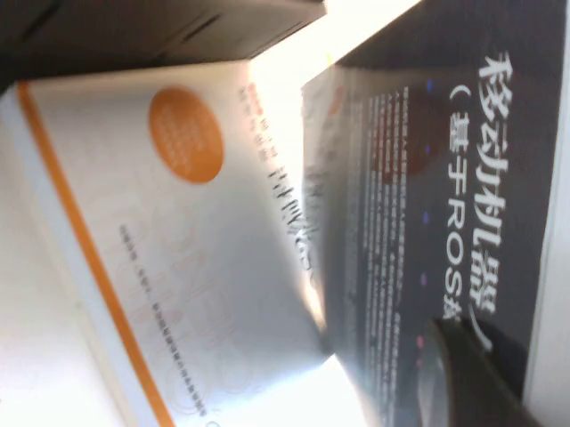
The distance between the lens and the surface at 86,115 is 26.4 cm.
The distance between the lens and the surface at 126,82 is 28.0 cm.
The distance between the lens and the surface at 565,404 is 8.5 cm.
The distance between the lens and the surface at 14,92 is 24.6 cm.
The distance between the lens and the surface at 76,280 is 25.0 cm.
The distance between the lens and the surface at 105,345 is 25.3 cm.
